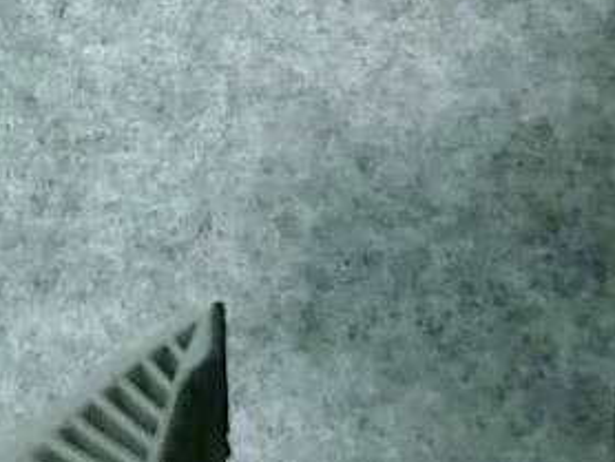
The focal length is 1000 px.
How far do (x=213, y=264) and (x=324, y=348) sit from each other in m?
0.02

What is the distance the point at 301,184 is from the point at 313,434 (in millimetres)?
37

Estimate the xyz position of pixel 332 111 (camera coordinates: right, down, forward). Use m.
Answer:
(0.004, -0.018, 0.152)

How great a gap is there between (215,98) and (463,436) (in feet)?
0.21

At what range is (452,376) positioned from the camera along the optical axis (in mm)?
148

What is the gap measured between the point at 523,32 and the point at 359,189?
1.35 inches

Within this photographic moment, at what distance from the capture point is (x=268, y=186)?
0.503 ft

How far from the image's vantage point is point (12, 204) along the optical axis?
160mm

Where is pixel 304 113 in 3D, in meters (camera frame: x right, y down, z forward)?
(-0.001, -0.018, 0.153)

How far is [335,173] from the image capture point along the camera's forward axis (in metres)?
0.15

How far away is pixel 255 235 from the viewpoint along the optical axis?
15.3 centimetres

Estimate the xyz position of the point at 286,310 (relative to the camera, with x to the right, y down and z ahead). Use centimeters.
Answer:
(-0.3, 1.2, 15.2)

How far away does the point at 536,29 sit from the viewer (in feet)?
0.48

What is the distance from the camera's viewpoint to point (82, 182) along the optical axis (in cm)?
15.8

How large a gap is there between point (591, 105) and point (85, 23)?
0.263ft

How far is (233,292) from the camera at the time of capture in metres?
0.15

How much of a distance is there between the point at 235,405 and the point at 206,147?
40mm

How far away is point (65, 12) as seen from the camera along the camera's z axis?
0.16 meters
